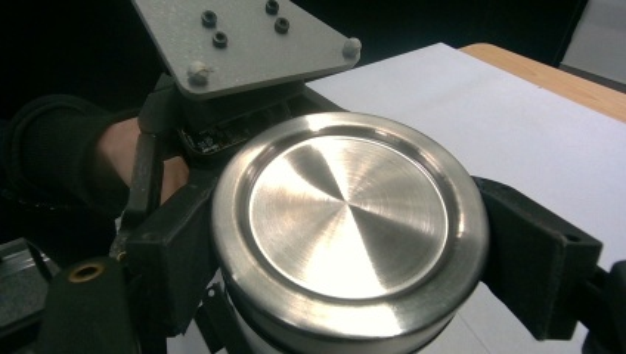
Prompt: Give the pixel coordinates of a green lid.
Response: I can't tell, because I don't see any green lid.

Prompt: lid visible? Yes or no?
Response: Yes.

